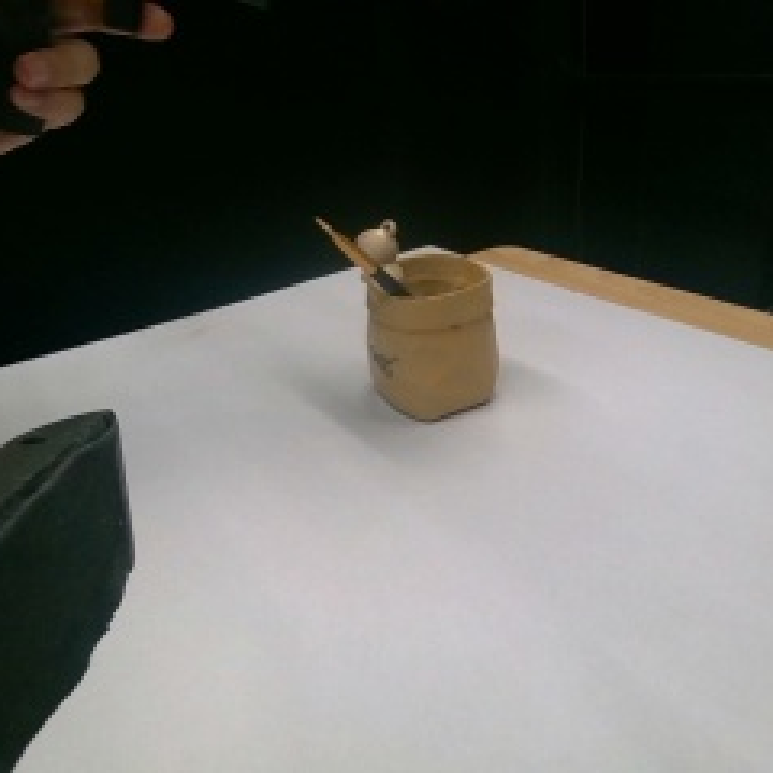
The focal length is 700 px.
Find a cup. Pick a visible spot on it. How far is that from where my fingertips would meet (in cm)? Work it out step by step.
Where the fingertips would meet: at (456, 427), depth ≈ 11.2 cm
Cup: at (433, 333), depth ≈ 38.0 cm
Forward = object depth - fingertip depth = 38.0 - 11.2 = 26.8 cm
Right of the fingertips ≈ 0.8 cm
Down from the fingertips ≈ -3.5 cm
Total distance = sqrt(forward^2 + right^2 + down^2) = sqrt(26.8^2 + 0.8^2 + (-3.5)^2) = 27.0 cm
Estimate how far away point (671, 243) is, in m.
1.527
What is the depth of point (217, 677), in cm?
25.6
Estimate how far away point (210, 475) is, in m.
0.378
